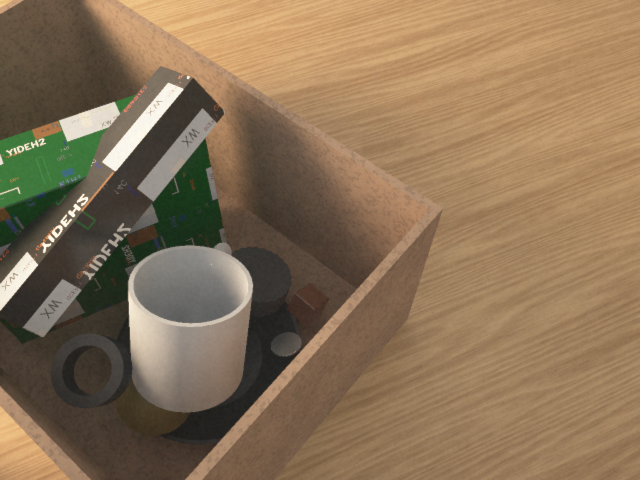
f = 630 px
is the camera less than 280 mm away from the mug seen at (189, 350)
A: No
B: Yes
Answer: A
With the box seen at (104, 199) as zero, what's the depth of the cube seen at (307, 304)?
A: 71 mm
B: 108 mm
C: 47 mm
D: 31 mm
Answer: B
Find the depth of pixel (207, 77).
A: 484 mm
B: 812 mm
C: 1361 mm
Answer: A
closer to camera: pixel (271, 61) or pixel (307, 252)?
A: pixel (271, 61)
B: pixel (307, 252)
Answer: B
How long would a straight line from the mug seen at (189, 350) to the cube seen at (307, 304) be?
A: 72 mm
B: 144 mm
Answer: B
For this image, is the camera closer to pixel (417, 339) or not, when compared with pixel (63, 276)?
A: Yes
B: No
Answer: B
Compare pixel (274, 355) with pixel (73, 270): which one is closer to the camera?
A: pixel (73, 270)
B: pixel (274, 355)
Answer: A
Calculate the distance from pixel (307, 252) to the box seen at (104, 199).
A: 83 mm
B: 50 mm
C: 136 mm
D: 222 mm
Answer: D
